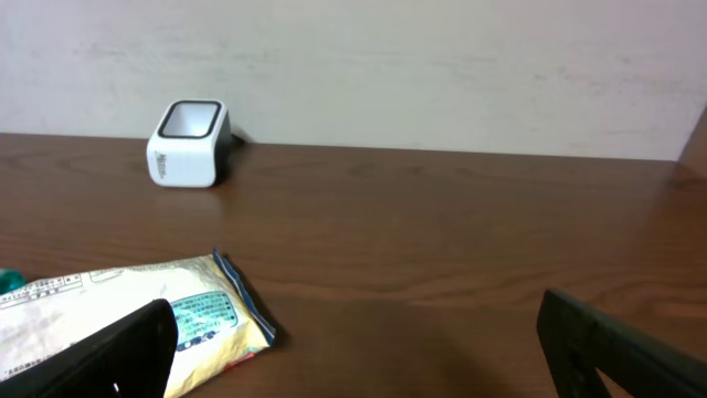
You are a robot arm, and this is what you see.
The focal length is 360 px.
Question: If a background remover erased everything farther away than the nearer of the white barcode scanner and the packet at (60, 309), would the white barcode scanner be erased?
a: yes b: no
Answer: a

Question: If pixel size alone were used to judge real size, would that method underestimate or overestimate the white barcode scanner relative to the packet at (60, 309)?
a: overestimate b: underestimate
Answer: b

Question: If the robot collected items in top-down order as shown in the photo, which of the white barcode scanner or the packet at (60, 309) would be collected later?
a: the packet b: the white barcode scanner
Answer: a

